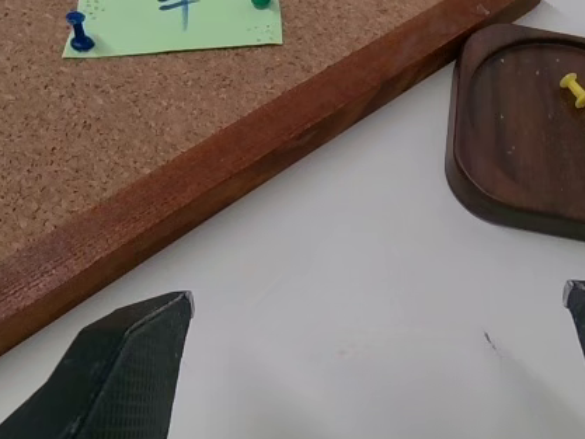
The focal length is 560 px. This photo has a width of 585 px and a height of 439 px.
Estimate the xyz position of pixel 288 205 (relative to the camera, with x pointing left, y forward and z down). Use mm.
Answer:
(1, 189, -5)

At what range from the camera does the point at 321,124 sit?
0.636ft

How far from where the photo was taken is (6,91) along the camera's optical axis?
0.647ft

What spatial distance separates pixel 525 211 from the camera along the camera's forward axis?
0.18 metres

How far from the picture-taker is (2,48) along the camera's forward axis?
0.21 m

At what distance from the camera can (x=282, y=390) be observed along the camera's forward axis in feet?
0.52

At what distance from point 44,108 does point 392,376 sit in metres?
0.14

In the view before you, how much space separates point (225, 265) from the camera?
0.18 meters

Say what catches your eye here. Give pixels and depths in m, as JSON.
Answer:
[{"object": "green note", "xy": [174, 3], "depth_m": 0.220}, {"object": "yellow pin", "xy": [575, 89], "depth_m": 0.203}, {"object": "tray", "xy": [518, 192], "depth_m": 0.184}]

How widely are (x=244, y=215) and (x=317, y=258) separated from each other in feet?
0.09

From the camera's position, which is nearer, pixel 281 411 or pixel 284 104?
pixel 281 411

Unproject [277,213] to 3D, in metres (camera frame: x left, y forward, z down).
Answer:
(0.005, 0.187, -0.002)

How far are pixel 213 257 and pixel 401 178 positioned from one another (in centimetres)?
7.1

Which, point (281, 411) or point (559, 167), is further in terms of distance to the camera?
point (559, 167)

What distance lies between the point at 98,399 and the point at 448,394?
0.398 feet

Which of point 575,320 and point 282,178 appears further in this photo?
point 282,178

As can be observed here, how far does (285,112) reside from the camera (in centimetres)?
19.3

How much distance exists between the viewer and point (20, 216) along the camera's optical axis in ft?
0.57
